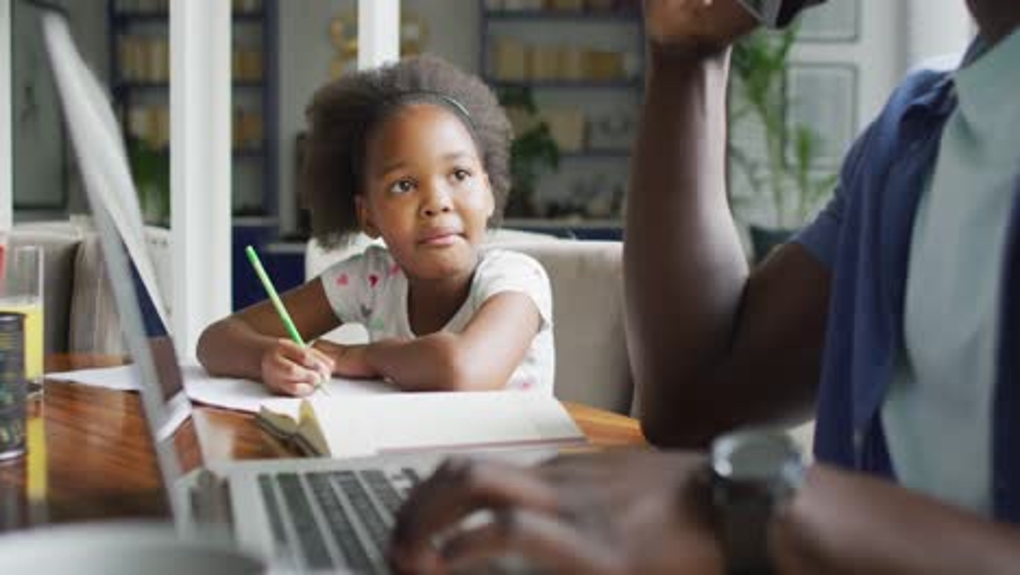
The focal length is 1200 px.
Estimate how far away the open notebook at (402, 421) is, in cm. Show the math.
Endpoints: (271, 425), (571, 417)
Actual span ~ 24.1 cm
Apparent span = sqrt((571 - 271)**2 + (425 - 417)**2) = 300 px
Depth = focal length * actual span / apparent span = 1200 * 24.1 / 300 = 96.4 cm
